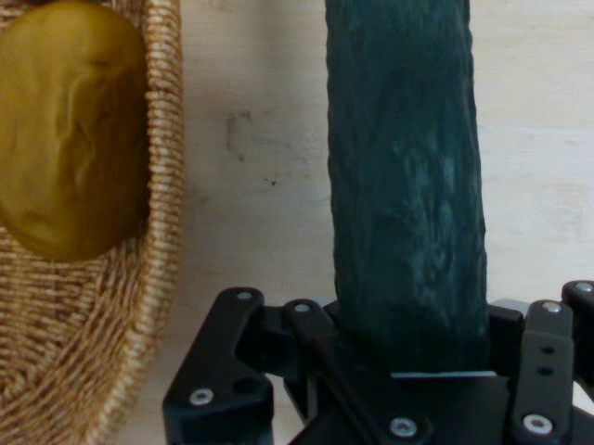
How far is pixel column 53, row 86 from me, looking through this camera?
Maybe 17.9 centimeters.

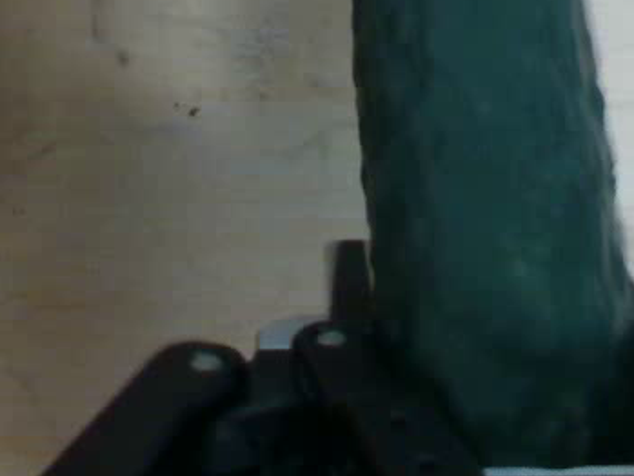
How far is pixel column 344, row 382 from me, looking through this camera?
Maybe 13.4 centimeters.

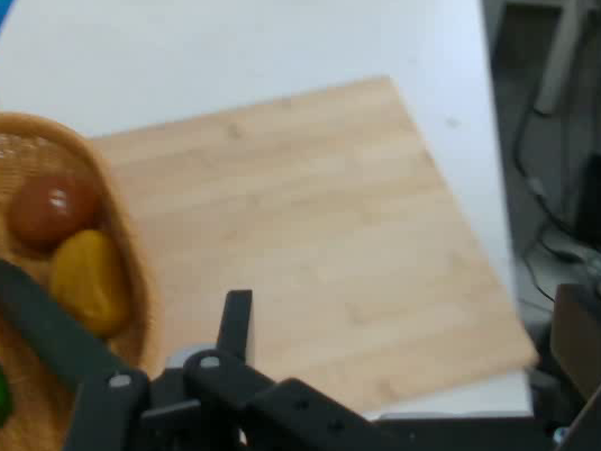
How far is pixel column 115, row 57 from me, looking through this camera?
Maybe 78.7 centimeters.

